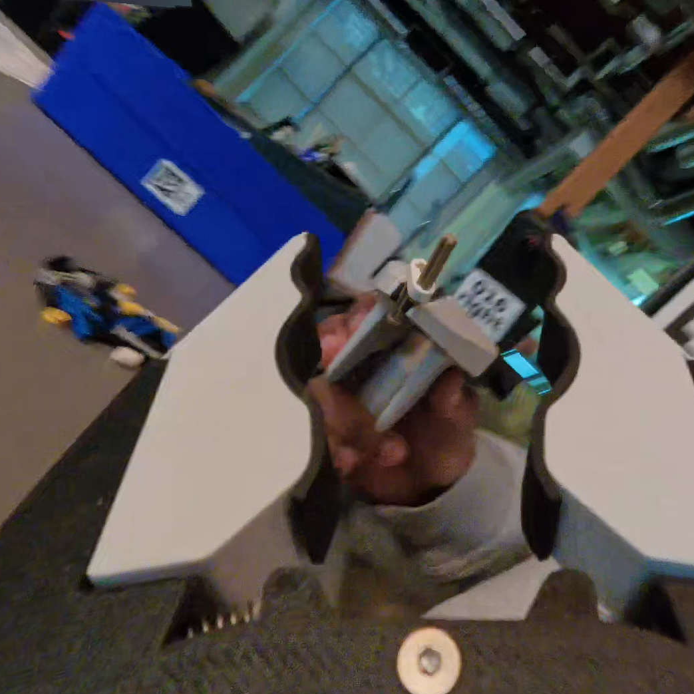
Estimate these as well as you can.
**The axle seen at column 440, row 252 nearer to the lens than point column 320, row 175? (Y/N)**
Y

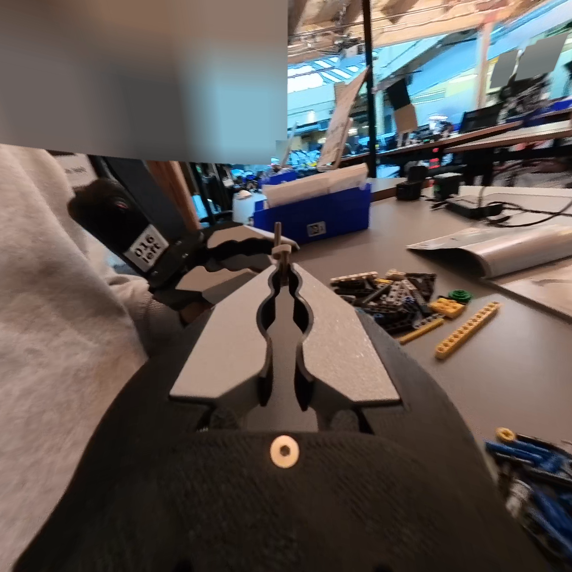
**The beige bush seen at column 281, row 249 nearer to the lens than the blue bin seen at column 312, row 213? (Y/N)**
Y

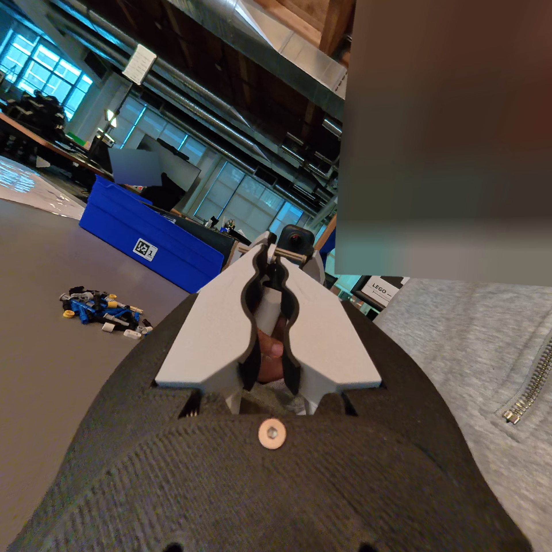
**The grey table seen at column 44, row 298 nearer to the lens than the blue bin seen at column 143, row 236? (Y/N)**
Y

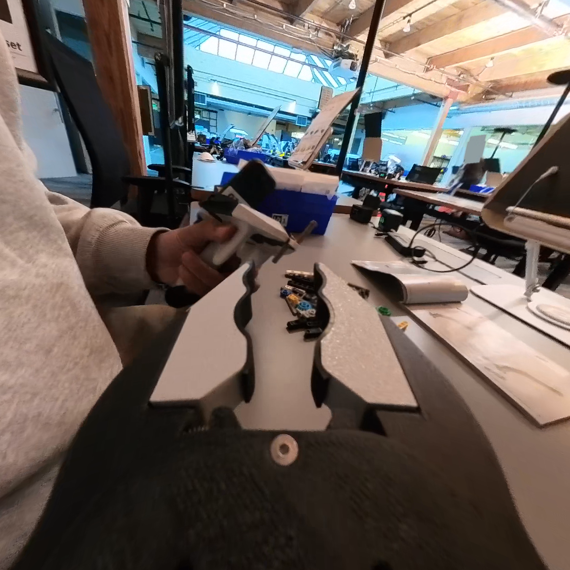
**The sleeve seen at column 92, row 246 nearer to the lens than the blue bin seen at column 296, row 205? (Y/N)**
Y

